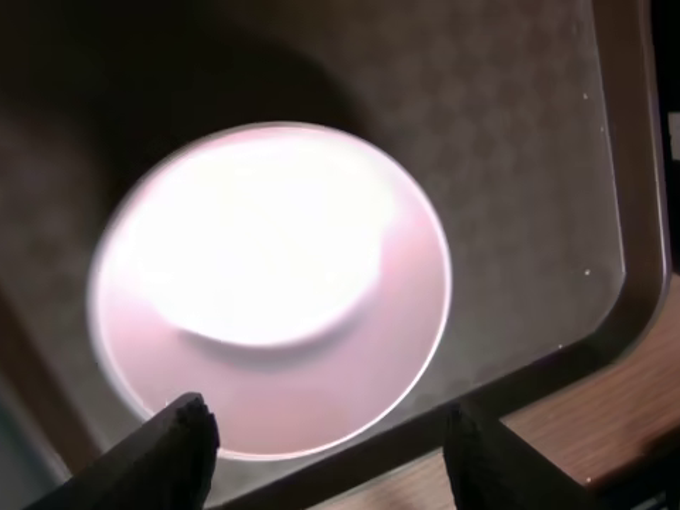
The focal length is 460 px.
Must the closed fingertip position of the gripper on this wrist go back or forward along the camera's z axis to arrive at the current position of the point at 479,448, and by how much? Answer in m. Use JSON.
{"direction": "back", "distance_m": 0.018}

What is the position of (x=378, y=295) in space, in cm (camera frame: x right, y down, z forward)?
(1.6, 1.7, 19.6)

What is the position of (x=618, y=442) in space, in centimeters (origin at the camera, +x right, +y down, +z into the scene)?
(16.8, 11.3, 27.9)

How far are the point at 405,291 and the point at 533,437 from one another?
0.139 meters

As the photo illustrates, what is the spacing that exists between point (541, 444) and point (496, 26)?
0.726 feet

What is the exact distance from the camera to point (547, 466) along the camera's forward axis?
2.57 inches

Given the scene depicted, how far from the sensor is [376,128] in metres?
0.191

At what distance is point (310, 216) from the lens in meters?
0.178

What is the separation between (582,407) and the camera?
0.264m

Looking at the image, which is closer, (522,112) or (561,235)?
(522,112)

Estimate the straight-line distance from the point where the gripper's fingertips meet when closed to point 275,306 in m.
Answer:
0.095

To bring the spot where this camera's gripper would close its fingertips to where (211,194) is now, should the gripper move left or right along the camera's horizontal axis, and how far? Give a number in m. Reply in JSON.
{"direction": "left", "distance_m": 0.042}

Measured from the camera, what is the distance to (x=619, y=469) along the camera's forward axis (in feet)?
0.941

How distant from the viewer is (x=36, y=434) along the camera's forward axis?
18.5 cm

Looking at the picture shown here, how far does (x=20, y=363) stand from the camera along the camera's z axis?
0.179m

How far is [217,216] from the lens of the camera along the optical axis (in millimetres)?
168

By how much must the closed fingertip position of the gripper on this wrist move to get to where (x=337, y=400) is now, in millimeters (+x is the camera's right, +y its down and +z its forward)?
(2, 29, 103)

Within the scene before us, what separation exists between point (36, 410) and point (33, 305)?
0.046 metres

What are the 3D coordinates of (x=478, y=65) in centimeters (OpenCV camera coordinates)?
(5.8, -8.0, 19.5)

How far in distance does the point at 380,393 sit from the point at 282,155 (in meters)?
0.108

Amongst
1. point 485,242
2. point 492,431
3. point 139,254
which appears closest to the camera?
point 492,431

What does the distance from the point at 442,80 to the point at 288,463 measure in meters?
0.191

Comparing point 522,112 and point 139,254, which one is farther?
point 522,112

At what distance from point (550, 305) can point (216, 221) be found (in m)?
0.172

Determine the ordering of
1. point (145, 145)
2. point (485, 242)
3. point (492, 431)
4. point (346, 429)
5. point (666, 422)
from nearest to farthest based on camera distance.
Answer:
1. point (492, 431)
2. point (145, 145)
3. point (346, 429)
4. point (485, 242)
5. point (666, 422)

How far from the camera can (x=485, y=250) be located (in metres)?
0.219
